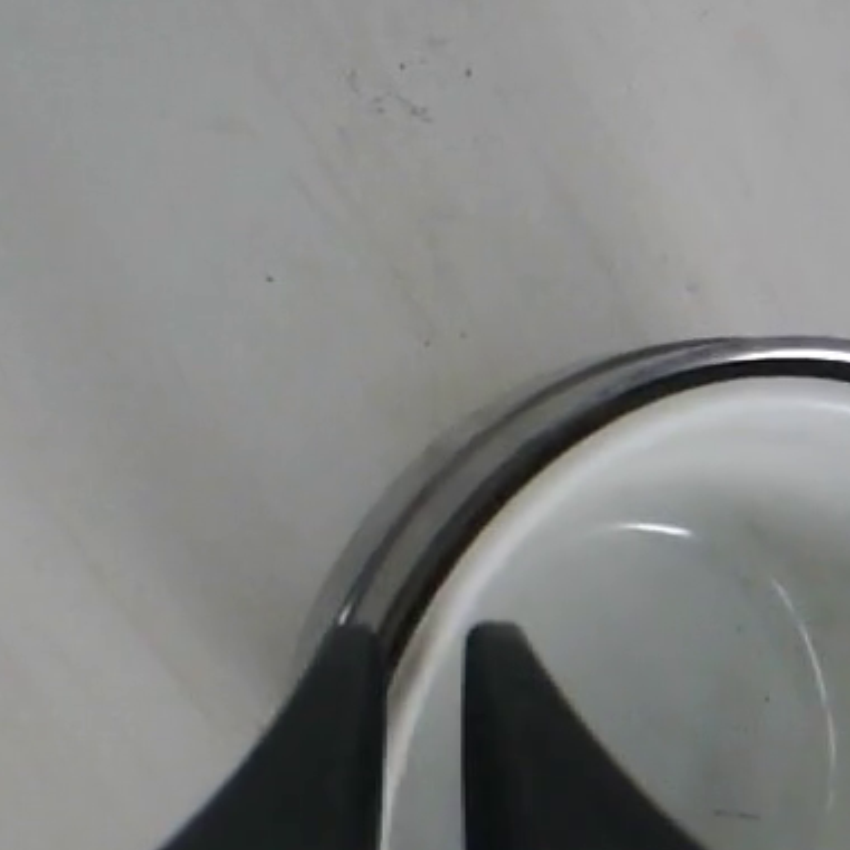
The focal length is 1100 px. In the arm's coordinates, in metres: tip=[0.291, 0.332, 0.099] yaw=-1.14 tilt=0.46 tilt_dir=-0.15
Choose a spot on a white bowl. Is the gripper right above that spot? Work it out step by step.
White bowl: at (792, 598)
Spot straight below the gripper: (295, 580)
Error right in the image ~ 0.090 m
Error up in the image ~ -0.001 m
Image right, in the arm's axes = (cos(yaw), sin(yaw)) = (cos(-1.14), sin(-1.14)) = (0.418, -0.909)
Image up, in the arm's axes = (-sin(yaw), cos(yaw)) = (0.909, 0.418)
Move = error right * image right + error up * image up = 0.090 * (0.418, -0.909) + (-0.001) * (0.909, 0.418) = (0.037, -0.082) m
Goal = tip + move = (0.291, 0.332) + (0.037, -0.082) = (0.328, 0.250) m
Distance to move = sqrt(0.037**2 + (-0.082)**2) = 0.090 m
Lined up (within 0.02 m)? 0.090 >= 0.02, so no
